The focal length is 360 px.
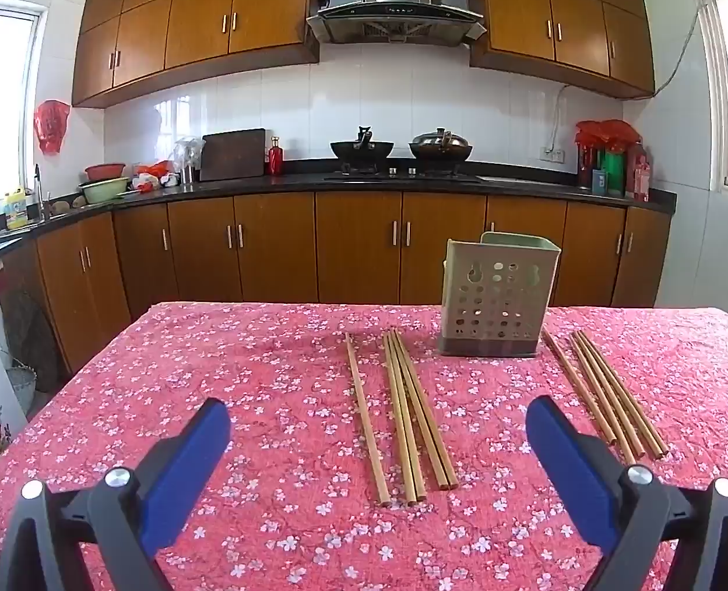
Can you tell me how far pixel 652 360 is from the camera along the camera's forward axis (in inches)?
14.76

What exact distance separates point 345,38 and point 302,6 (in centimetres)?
34.9

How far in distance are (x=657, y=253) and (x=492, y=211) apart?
1054 mm

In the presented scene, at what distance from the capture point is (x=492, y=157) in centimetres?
189.0

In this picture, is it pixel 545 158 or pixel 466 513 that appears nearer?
pixel 466 513

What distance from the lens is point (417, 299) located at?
1639 millimetres

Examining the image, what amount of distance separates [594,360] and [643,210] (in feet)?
5.30

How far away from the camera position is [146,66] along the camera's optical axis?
1.42 m

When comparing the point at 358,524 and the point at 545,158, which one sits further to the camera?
the point at 545,158

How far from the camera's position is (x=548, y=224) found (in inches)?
58.02

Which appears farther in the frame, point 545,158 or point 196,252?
point 545,158

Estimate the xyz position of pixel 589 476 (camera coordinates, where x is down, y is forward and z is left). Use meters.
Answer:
(0.043, 0.064, -0.053)

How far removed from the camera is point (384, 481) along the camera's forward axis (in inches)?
9.49

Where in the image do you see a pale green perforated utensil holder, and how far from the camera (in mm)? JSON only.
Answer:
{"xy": [495, 298], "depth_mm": 386}

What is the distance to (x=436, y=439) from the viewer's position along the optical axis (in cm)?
28.0

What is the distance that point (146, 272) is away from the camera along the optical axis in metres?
1.63

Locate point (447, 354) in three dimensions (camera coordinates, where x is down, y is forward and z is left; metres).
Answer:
(0.070, 0.420, -0.101)

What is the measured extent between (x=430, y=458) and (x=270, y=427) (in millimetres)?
141
